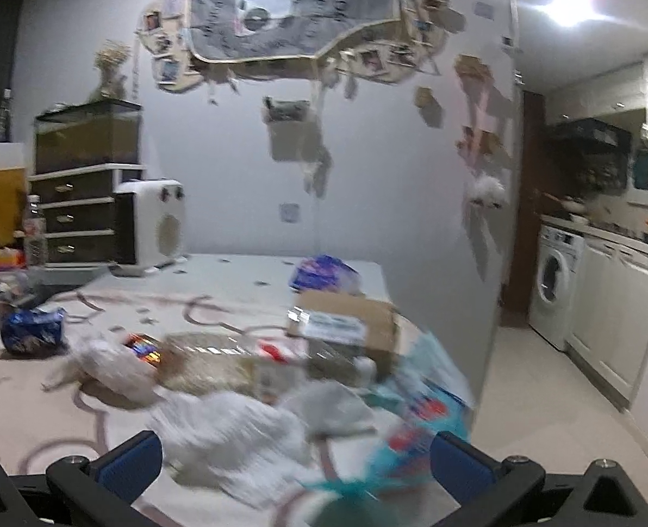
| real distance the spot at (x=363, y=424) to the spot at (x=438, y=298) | 92.3 cm |
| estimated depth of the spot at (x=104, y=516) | 5.9 cm |
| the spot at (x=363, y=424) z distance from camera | 37.6 cm |
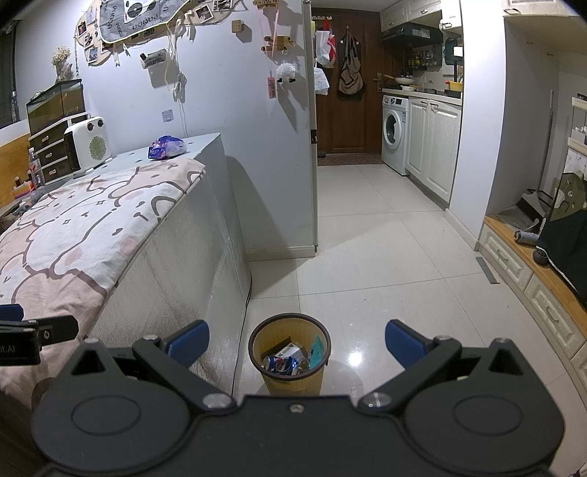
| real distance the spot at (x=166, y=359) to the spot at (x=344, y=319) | 118.6 cm |
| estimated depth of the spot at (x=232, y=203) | 116.1 cm |
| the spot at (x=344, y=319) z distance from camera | 120.2 cm |
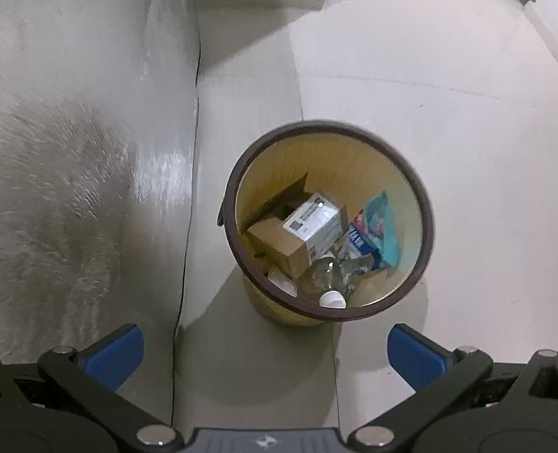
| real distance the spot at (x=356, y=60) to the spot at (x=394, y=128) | 23.6 cm |
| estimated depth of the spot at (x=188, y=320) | 60.2 cm |
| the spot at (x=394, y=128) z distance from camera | 81.7 cm |
